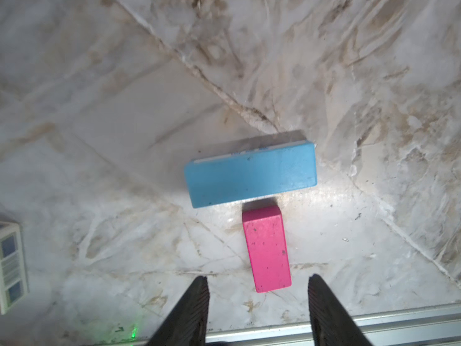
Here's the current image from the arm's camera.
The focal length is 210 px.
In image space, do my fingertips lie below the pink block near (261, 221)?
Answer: Yes.
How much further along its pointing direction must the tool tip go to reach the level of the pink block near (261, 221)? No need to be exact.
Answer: About 0.05 m, forward only.
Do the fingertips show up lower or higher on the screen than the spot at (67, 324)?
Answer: In the picture, the fingertips appear higher than the spot at (67, 324).
